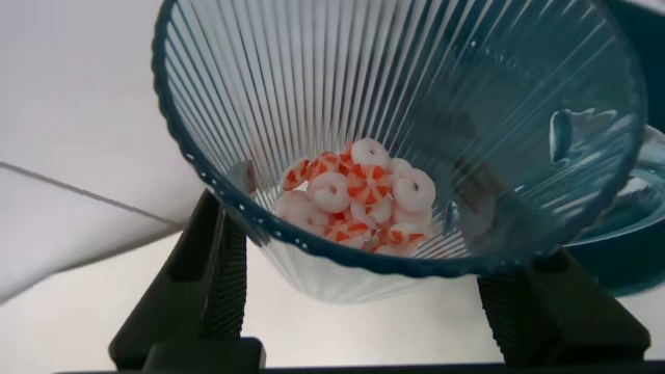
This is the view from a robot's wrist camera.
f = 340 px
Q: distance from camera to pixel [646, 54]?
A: Depth: 23.5 centimetres.
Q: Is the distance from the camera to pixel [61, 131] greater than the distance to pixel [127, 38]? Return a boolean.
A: true
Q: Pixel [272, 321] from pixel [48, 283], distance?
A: Straight line: 30.5 centimetres.
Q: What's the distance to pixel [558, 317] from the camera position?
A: Approximately 6.8 centimetres.
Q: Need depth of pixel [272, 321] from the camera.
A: 31.2 centimetres.
